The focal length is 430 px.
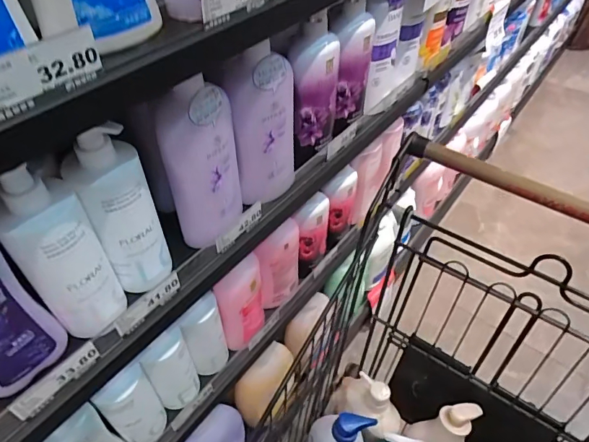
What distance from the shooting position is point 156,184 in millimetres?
598

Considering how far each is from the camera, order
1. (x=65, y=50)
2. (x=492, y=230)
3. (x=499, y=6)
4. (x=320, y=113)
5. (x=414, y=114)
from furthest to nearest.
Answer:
(x=492, y=230) → (x=499, y=6) → (x=414, y=114) → (x=320, y=113) → (x=65, y=50)

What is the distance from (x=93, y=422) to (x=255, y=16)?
55.2cm

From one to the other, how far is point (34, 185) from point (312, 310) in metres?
0.726

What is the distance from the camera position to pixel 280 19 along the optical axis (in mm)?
452

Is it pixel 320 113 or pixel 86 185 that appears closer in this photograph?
pixel 86 185

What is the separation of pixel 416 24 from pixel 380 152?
0.268 meters

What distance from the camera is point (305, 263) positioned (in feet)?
3.061

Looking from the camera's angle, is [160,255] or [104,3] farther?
[160,255]

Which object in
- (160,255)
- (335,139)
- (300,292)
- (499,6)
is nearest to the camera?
(160,255)

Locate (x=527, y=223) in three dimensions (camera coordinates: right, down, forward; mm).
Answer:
(915, 10, 1694)

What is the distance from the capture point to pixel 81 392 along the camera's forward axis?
48.5cm

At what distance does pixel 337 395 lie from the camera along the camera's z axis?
75.0 centimetres

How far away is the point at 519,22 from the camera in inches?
64.64

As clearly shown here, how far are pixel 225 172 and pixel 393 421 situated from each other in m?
0.442

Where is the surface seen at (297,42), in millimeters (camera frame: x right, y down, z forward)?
(3, -247, 595)

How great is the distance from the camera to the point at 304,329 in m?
1.008

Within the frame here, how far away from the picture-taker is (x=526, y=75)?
6.823 ft

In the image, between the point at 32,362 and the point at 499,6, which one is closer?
the point at 32,362

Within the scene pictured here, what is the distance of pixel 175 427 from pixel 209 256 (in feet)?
1.117

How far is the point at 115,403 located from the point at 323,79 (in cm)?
54.7

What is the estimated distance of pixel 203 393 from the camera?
0.765 m

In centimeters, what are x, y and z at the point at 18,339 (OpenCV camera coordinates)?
(-27.1, 11.7, 42.4)
